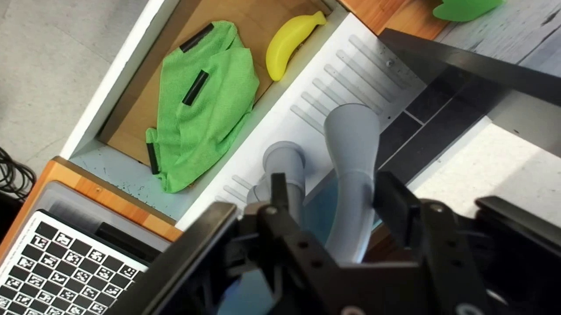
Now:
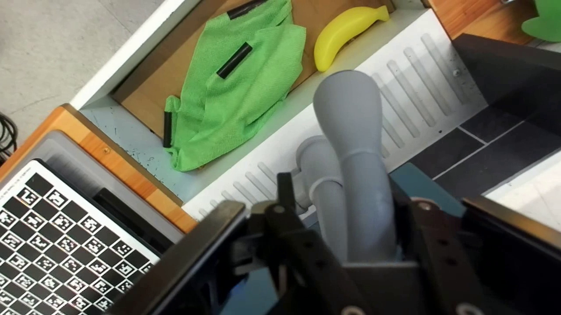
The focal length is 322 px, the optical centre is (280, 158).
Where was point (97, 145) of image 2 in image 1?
[89, 187]
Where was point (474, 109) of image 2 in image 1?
[414, 91]
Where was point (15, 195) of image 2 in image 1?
[29, 242]
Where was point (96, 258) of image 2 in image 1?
[108, 283]
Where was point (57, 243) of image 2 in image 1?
[73, 276]
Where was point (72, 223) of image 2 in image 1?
[81, 257]
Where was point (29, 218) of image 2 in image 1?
[45, 260]
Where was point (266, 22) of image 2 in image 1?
[217, 47]
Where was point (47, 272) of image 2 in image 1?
[71, 302]
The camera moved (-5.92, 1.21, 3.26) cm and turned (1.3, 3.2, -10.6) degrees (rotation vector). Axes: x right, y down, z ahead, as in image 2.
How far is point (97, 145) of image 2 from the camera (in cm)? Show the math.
Same point in image 1: (89, 187)
Lens distortion: small
Corrected for the turn = (89, 187) rotated by (-1.3, -3.2, 10.6) degrees = (61, 157)
Parallax in x = 61 − 97 = -36 px
Pixels from centre = 61 − 280 = -219 px
Depth = (focal length × move right − pixels from centre × move ahead) / parallax = (322 × (-5.92) − (-219) × 3.26) / (-36) = (-1906.24 − (-713.94)) / (-36) = -1192.3 / (-36) = 33.1 cm
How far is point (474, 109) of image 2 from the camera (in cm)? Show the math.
Same point in image 1: (414, 91)
Lens distortion: small
Corrected for the turn = (414, 91) rotated by (-1.3, -3.2, 10.6) degrees = (402, 123)
Parallax in x = 402 − 474 = -72 px
Pixels from centre = 402 − 280 = 122 px
Depth = (focal length × move right − pixels from centre × move ahead) / parallax = (322 × (-5.92) − 122 × 3.26) / (-72) = (-1906.24 − 397.72) / (-72) = -2303.96 / (-72) = 32.0 cm
